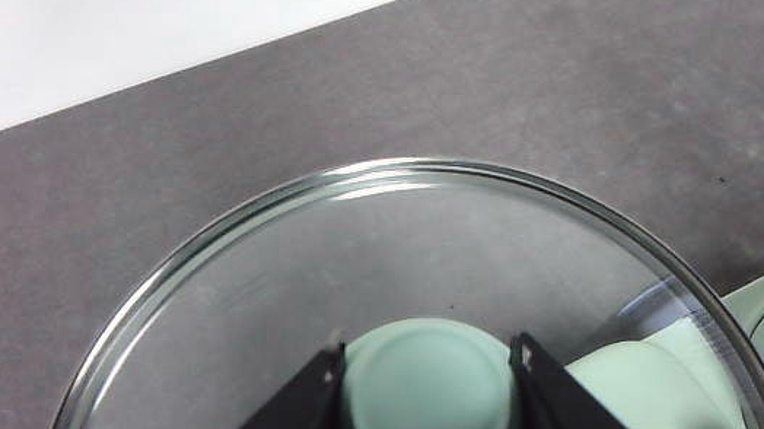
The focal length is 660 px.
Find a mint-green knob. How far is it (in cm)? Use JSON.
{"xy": [429, 418], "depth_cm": 10.1}
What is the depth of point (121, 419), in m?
0.206
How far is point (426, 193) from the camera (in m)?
0.178
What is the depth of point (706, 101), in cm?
53.0
